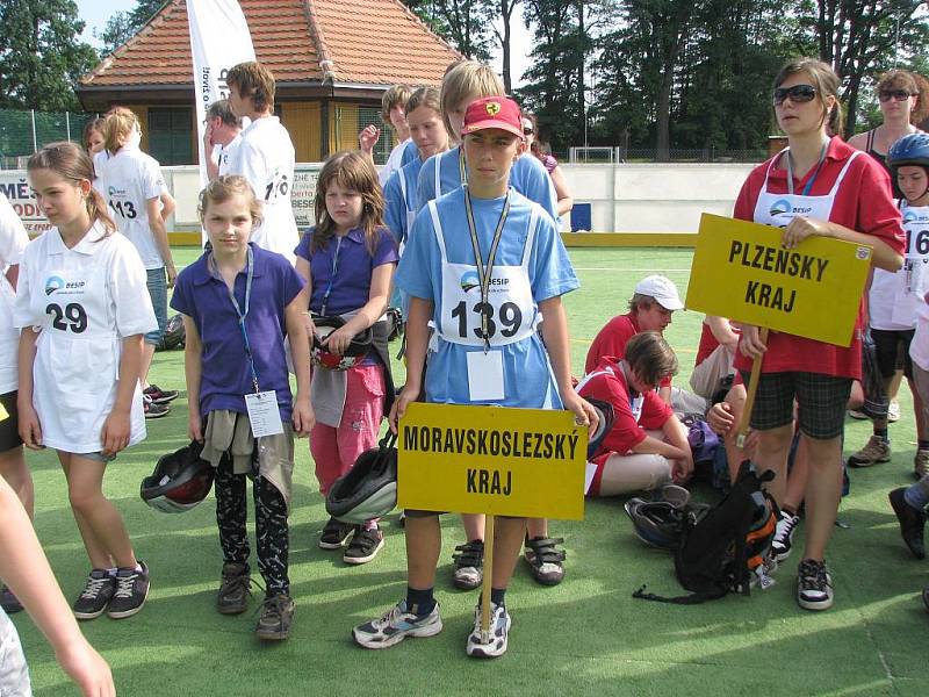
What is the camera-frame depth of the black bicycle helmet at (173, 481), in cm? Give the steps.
Edge pixels: (142, 500), (210, 463)
True size across the view ≈ 29.4 cm
Apparent size = √((210 - 142)² + (500 - 463)²) = 77 px
Focal length ≈ 880 px
Distance from the camera = focal length · true size / apparent size = 880 · 29.4 / 77 = 336.0 cm
